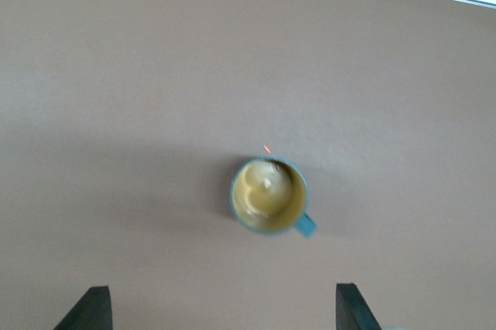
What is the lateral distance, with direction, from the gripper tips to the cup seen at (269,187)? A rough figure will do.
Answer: right: 4cm
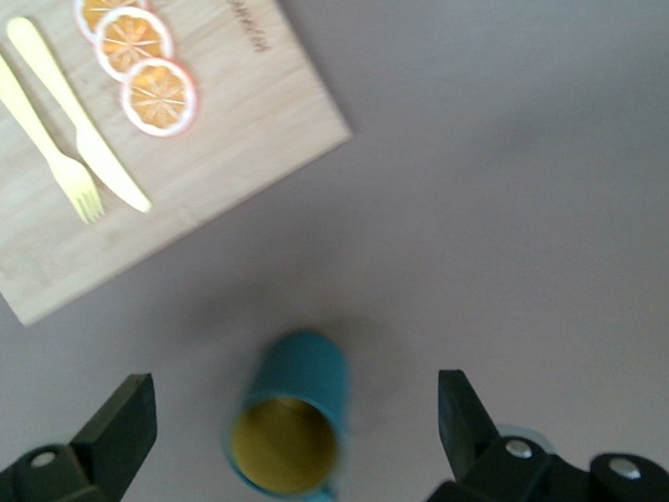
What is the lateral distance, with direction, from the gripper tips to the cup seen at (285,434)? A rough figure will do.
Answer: left: 2cm
